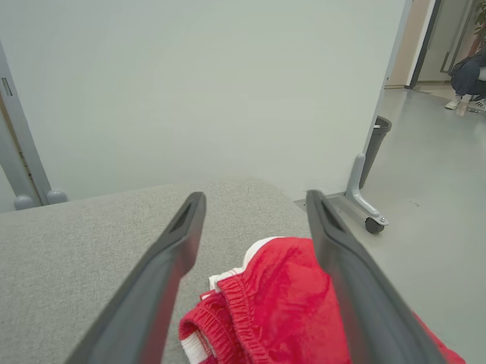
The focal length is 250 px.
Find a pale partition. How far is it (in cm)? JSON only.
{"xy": [176, 87], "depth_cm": 61.1}
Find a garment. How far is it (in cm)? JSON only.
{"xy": [279, 303], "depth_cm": 20.4}
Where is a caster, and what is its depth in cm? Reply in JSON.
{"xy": [371, 225], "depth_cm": 92.9}
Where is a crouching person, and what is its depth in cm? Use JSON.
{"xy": [484, 66], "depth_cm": 246.3}
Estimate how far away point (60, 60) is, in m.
0.501
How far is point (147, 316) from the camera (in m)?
0.061
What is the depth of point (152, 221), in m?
0.342
